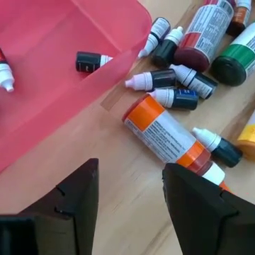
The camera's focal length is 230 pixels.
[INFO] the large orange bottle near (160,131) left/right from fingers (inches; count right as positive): 1.1
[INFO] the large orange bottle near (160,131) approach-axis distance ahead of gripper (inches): 3.1
